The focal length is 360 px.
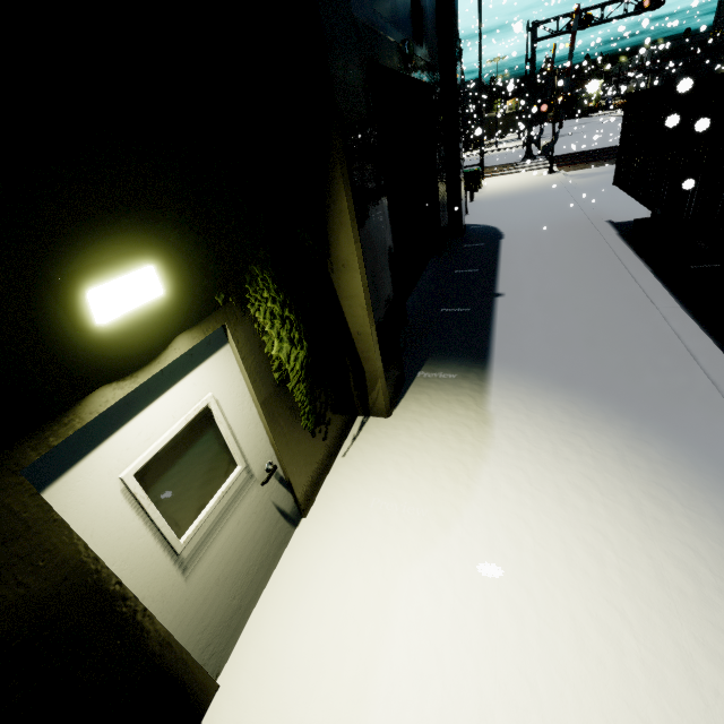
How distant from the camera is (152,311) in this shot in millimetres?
2215

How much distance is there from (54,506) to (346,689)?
7.76 ft

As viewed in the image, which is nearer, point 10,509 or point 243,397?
point 10,509

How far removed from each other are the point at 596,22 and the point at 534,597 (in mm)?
36935

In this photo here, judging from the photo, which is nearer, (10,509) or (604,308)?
(10,509)

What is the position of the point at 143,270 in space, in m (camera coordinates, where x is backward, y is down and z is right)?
(-1.97, -0.49, -1.19)

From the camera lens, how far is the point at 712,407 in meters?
4.30

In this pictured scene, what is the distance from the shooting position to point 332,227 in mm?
3949

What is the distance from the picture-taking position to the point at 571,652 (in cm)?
262

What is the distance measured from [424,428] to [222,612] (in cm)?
300

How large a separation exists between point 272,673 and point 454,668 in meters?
1.41

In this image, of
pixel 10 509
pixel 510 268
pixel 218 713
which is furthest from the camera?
pixel 510 268

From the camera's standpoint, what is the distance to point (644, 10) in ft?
79.4

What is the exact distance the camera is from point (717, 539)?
307 centimetres

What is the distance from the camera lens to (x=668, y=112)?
7645mm

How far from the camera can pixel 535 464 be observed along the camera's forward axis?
4066 mm

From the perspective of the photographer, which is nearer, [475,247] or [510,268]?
[510,268]

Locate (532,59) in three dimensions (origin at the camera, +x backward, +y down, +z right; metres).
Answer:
(-27.36, -22.87, 12.87)

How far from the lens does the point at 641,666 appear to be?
97.7 inches

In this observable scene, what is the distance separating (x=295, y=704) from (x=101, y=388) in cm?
263

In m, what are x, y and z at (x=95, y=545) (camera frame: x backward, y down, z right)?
(-1.98, 1.01, -1.46)

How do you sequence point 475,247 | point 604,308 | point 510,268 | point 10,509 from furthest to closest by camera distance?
1. point 475,247
2. point 510,268
3. point 604,308
4. point 10,509

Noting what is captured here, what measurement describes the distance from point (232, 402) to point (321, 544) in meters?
1.82
